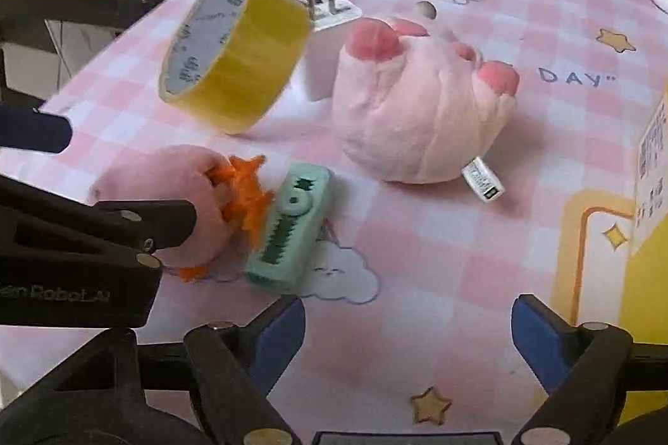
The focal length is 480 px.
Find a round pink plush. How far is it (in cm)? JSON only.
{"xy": [174, 172], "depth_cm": 17.6}
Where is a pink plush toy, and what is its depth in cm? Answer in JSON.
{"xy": [417, 100], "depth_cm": 19.3}
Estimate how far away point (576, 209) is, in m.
0.239
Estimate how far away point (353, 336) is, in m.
0.190
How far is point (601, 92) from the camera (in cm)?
30.5
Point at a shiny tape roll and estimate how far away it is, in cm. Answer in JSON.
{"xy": [234, 52], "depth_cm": 20.8}
